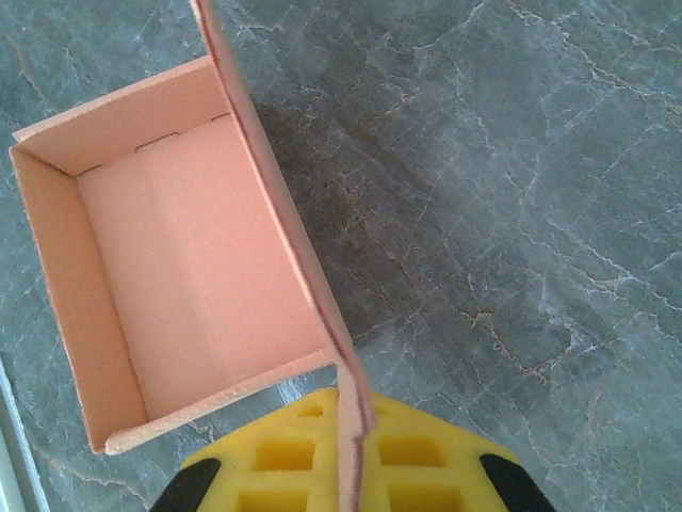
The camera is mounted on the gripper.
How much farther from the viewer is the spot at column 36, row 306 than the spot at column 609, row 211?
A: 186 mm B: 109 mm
B
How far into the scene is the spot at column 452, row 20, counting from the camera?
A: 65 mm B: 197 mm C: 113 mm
B
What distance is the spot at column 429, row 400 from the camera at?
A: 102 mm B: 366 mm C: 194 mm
C
